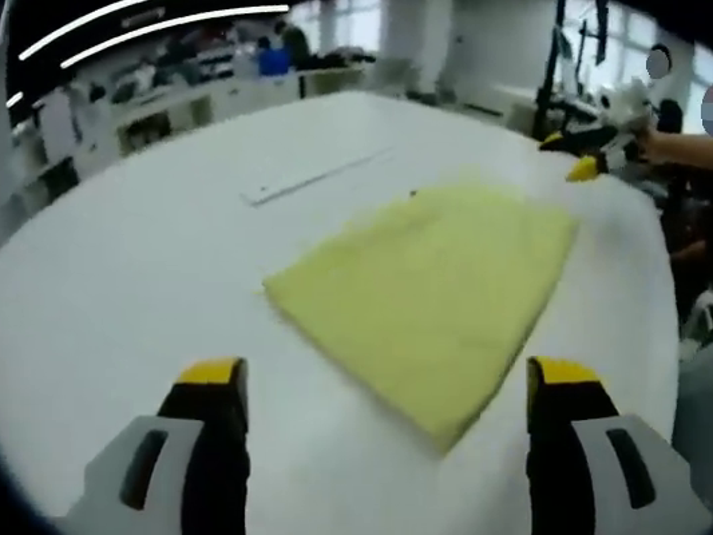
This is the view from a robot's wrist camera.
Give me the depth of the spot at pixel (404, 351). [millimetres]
204 mm.
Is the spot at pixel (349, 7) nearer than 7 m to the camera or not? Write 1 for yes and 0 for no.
1
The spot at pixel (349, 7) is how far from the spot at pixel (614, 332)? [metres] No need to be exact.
5.85 m.
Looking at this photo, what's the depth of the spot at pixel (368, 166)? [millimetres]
455 mm.
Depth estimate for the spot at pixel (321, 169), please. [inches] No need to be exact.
18 in.
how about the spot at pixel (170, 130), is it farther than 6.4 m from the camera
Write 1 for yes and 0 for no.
0
